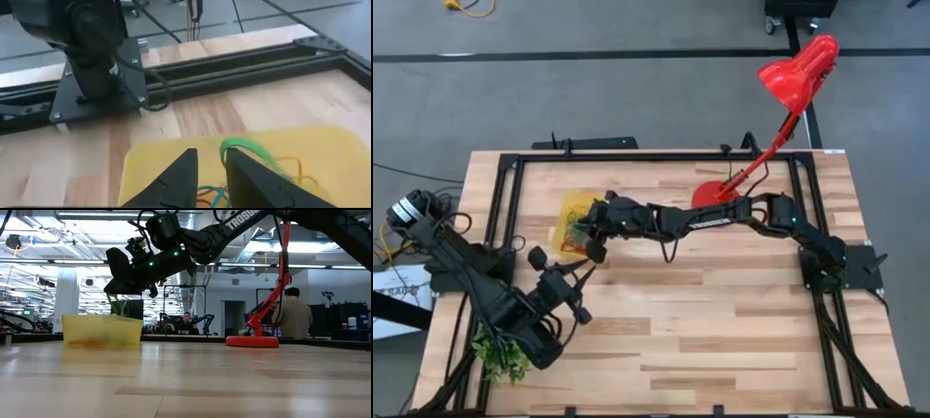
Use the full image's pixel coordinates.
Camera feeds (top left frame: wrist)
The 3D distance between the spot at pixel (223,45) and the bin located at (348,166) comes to 0.32 m.
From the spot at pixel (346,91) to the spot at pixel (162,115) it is 0.26 m.
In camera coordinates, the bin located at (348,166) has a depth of 0.21 m.
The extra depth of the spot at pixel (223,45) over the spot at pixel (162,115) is 0.14 m.
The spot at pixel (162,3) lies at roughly 3.37 m from the camera.
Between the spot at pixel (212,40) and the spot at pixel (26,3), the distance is 0.32 m.
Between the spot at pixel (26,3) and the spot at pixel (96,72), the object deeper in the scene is the spot at pixel (96,72).
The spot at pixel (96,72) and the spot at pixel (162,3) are 3.33 m apart.
